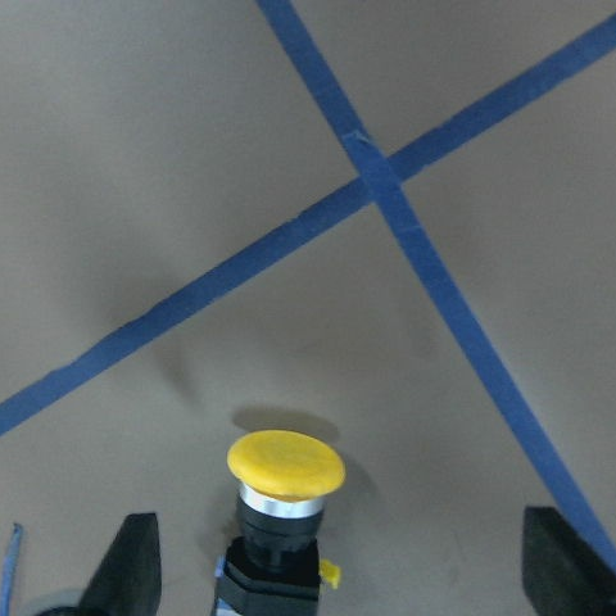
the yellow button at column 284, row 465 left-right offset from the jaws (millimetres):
left: 14
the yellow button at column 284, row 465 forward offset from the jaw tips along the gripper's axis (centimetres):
3
